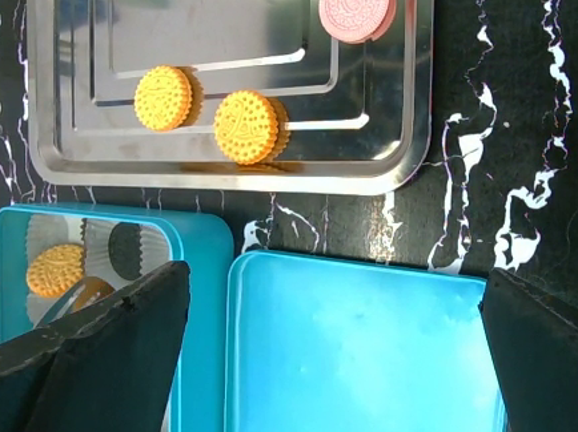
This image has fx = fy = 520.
camera-to-point [159, 263] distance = 37.2cm
the teal lid at [360, 394] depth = 32.7cm
range delta point [13, 222] minus point [454, 37] = 13.7cm
nearer of point [553, 277] and point [124, 251] = Point [553, 277]
the teal lid at [360, 394] distance from point [159, 263] = 16.3cm
depth of the steel tray at [418, 88] = 29.0cm
